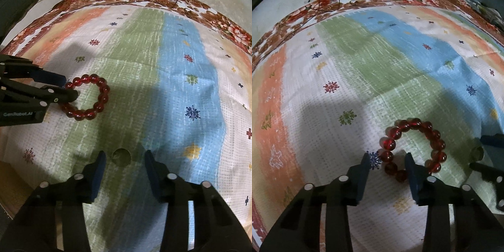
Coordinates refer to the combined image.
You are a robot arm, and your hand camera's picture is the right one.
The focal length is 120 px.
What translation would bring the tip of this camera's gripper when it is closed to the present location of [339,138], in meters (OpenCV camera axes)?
(-0.054, -0.023, 0.002)

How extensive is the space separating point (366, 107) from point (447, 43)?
0.244m

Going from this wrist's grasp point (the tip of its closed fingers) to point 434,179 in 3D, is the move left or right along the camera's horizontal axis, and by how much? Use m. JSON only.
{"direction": "right", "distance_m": 0.031}

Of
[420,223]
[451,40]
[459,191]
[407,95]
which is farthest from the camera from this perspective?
[451,40]

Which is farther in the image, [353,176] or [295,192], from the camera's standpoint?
[295,192]

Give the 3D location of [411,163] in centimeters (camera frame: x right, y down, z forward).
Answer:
(2.9, 3.3, 9.6)

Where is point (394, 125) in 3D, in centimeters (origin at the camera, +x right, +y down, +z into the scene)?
(1.9, -0.1, 13.4)

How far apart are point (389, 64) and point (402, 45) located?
0.065 m

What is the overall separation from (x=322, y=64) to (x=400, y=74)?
0.138m

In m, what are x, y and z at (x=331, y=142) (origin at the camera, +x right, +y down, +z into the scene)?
(-0.054, 0.019, 0.130)

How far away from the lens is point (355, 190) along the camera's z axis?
0.066 metres

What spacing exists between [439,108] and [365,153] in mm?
108

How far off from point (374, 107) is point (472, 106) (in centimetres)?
15.1

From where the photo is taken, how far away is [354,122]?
0.137 m

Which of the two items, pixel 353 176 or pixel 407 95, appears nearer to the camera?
pixel 353 176

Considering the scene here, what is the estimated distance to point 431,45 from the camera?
18.6 centimetres

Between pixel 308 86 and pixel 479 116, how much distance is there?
0.271 meters

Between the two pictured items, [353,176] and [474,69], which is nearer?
[353,176]

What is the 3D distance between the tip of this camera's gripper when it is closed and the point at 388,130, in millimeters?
32

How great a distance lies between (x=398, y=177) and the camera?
0.112m

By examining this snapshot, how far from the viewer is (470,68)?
0.160m

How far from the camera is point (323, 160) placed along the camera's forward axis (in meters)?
0.123

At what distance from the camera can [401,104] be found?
143mm

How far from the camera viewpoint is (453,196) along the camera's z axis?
0.057m

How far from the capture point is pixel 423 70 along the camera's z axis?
0.534 ft

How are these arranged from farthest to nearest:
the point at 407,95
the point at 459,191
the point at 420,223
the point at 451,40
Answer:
the point at 451,40 → the point at 407,95 → the point at 420,223 → the point at 459,191

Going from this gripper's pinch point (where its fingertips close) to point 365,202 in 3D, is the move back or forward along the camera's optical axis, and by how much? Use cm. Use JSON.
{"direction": "back", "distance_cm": 2.5}
